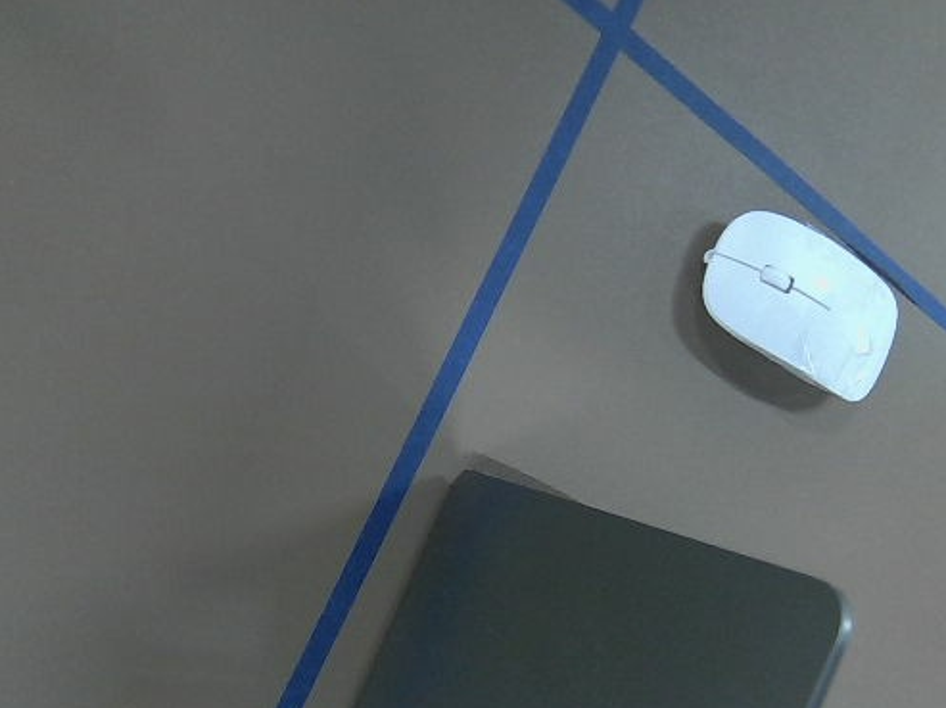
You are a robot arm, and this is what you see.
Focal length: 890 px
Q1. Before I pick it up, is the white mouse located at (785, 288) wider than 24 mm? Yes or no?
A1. Yes

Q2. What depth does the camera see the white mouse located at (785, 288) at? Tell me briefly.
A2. Somewhere near 385 mm.

